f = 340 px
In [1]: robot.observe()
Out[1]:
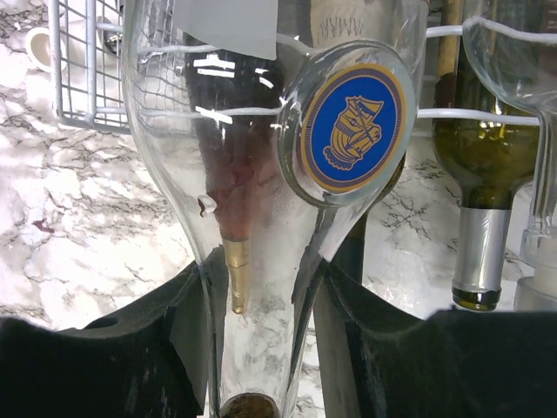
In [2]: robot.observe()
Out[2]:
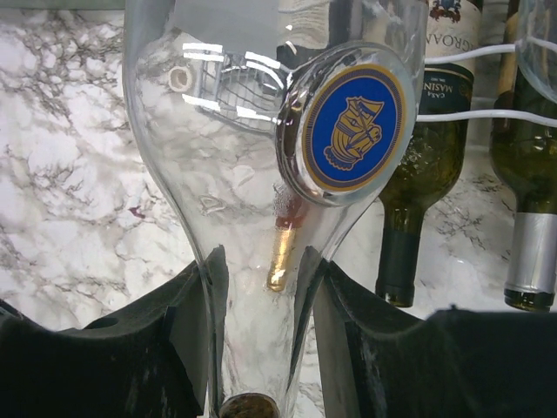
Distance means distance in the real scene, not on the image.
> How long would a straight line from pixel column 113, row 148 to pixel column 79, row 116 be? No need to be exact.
0.08 m
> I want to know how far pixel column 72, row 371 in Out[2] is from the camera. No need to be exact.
0.04 m
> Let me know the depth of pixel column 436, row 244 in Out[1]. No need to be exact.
0.27 m
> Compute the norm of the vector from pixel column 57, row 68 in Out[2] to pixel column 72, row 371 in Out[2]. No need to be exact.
0.57 m
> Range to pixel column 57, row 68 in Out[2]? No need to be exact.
0.48 m
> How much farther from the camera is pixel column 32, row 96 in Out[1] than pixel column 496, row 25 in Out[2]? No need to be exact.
0.05 m
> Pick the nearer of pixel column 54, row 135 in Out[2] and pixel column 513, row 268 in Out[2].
pixel column 513, row 268 in Out[2]
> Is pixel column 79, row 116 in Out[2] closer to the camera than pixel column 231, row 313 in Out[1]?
no
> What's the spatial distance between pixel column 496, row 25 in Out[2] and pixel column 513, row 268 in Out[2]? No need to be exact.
0.20 m
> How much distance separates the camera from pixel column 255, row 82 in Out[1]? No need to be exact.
0.08 m
